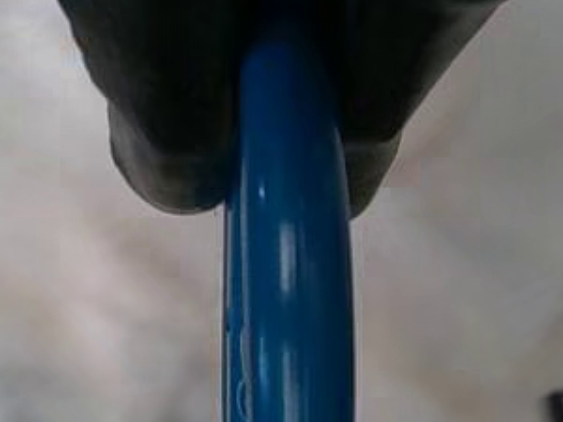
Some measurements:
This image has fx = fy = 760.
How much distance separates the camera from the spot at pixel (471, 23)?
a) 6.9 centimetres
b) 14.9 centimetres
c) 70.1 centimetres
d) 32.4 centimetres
a
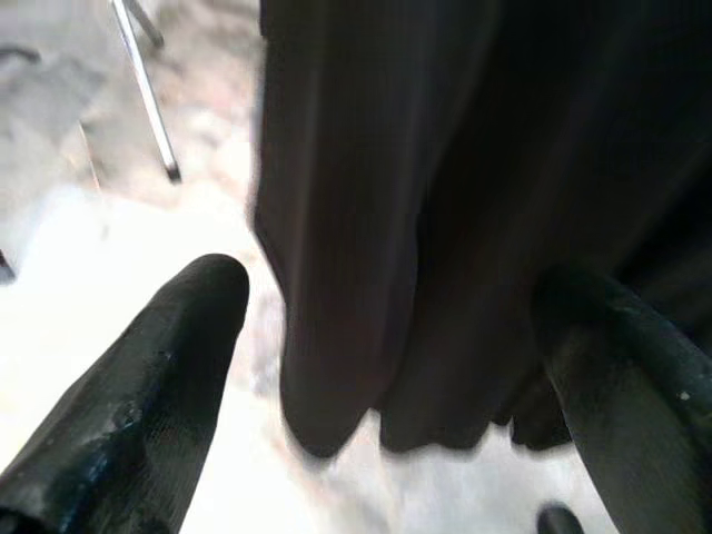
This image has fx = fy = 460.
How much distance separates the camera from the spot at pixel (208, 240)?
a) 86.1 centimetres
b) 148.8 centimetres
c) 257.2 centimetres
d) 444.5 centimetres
a
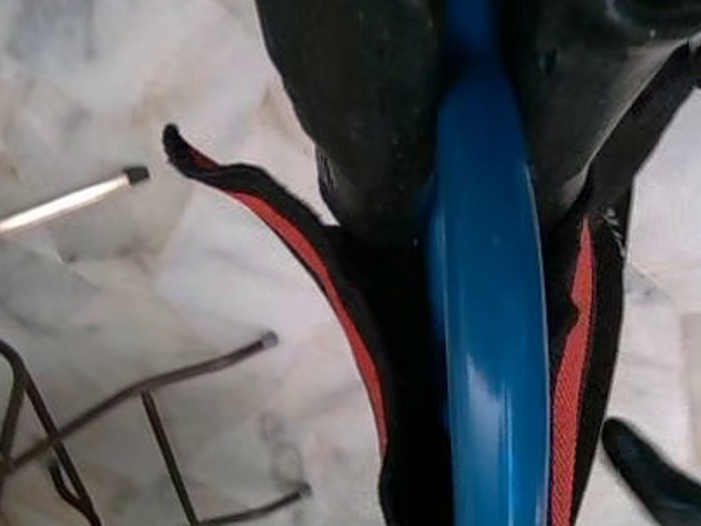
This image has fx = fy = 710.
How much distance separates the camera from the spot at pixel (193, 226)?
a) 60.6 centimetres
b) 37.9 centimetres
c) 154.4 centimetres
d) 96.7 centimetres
d
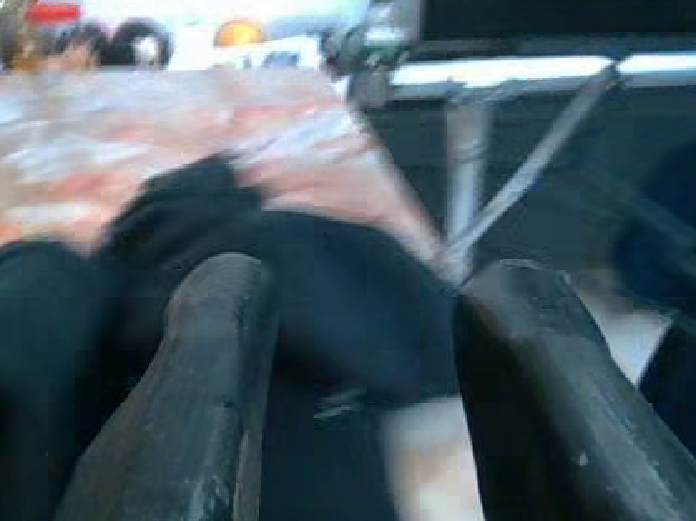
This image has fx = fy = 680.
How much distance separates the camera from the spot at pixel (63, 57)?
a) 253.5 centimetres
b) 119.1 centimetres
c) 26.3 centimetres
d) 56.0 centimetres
b
